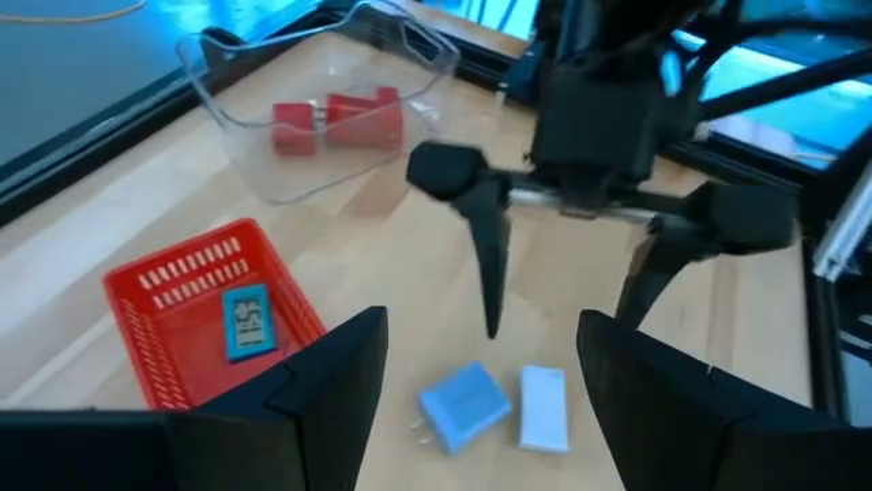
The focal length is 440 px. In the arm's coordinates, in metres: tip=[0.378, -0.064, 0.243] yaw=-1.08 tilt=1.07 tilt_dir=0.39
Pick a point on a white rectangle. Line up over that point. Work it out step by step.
White rectangle: at (544, 408)
Spot straight below the gripper: below the image
Error right in the image ≈ 0.108 m
Error up in the image ≈ 0.071 m
Image right, in the arm's axes = (cos(yaw), sin(yaw)) = (cos(-1.08), sin(-1.08)) = (0.471, -0.882)
Image up, in the arm's axes = (-sin(yaw), cos(yaw)) = (0.882, 0.471)
Move = error right * image right + error up * image up = 0.108 * (0.471, -0.882) + 0.071 * (0.882, 0.471) = (0.113, -0.062) m
Target = tip + move = (0.378, -0.064) + (0.113, -0.062) = (0.491, -0.126) m
Distance to move = sqrt(0.113^2 + (-0.062)^2) = 0.129 m
Already lined up (within 0.02 m)? 0.129 >= 0.02, so no
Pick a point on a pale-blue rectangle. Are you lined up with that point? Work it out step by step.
Pale-blue rectangle: at (463, 404)
Spot straight below the gripper: below the image
Error right in the image ≈ 0.043 m
Error up in the image ≈ 0.068 m
Image right, in the arm's axes = (cos(yaw), sin(yaw)) = (cos(-1.08), sin(-1.08)) = (0.471, -0.882)
Image up, in the arm's axes = (-sin(yaw), cos(yaw)) = (0.882, 0.471)
Move = error right * image right + error up * image up = 0.043 * (0.471, -0.882) + 0.068 * (0.882, 0.471) = (0.080, -0.006) m
Target = tip + move = (0.378, -0.064) + (0.080, -0.006) = (0.458, -0.070) m
Distance to move = sqrt(0.080^2 + (-0.006)^2) = 0.080 m
Lined up (within 0.02 m)? 0.080 >= 0.02, so no
